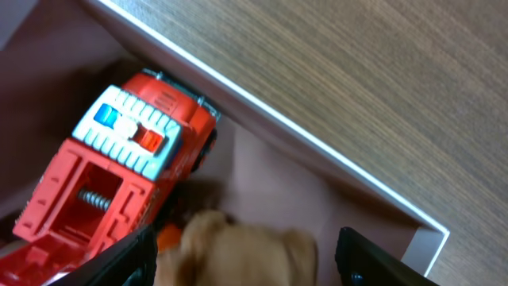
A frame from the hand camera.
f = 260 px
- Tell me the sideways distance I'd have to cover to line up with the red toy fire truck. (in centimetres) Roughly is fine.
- My estimate is 5 centimeters left.
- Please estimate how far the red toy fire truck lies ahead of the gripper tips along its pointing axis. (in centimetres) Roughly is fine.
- 3 centimeters along the approach axis.
